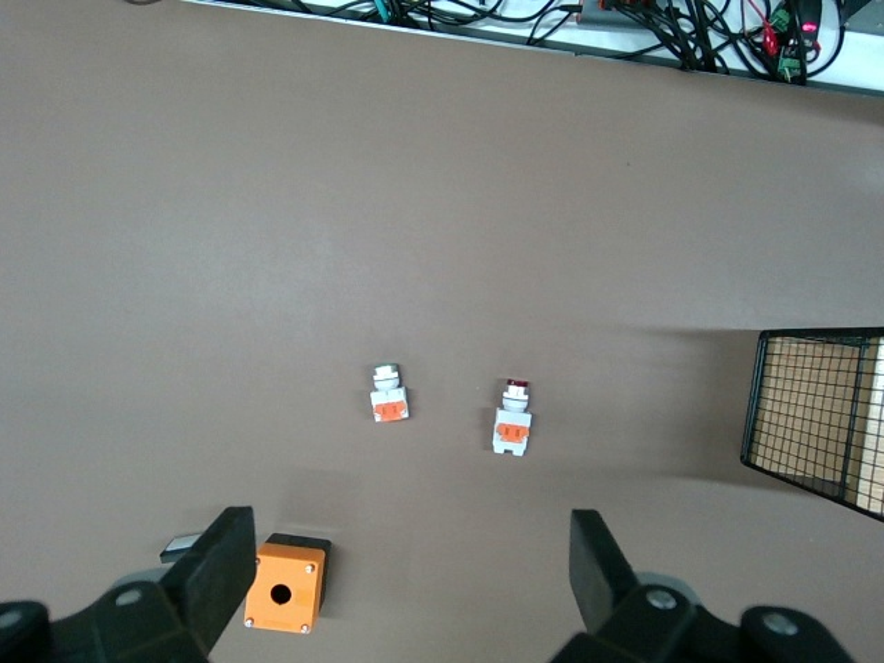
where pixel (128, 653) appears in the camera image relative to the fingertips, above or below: below
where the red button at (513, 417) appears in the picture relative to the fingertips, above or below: above
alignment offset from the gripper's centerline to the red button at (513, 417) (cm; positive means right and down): [8.2, 6.2]
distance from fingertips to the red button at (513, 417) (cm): 42.9
